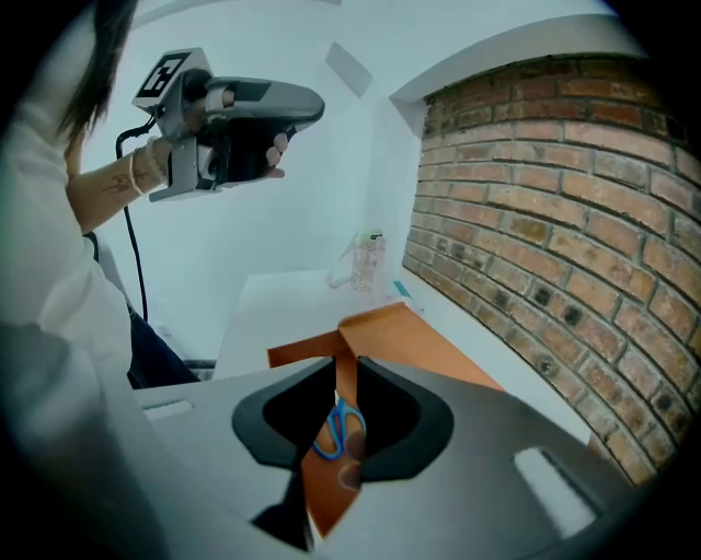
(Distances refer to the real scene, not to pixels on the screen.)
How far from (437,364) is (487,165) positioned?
483 millimetres

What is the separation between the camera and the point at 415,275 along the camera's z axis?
0.630 metres

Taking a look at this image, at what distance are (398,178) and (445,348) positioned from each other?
1.904 ft

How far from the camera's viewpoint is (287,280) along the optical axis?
0.511m

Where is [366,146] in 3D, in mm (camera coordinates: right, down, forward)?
(56, -446, 477)

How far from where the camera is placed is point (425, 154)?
496mm

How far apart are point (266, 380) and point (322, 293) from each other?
0.401 meters

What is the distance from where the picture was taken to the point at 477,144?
310 mm

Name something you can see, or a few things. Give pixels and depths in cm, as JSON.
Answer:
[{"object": "scissors", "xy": [340, 428], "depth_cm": 16.7}, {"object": "box", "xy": [411, 341], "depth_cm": 23.1}]

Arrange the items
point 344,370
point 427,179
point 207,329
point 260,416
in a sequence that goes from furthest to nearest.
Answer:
point 207,329 → point 427,179 → point 344,370 → point 260,416

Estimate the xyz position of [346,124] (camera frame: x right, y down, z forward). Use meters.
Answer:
(-0.011, -0.502, 0.429)

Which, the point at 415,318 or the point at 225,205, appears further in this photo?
the point at 225,205

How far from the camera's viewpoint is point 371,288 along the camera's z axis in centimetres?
47.7

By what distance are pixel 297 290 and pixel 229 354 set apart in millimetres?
252

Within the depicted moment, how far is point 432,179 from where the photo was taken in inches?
19.45

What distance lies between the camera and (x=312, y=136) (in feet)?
1.390

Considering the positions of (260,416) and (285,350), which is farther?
(285,350)

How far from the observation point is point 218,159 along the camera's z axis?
4.50 inches
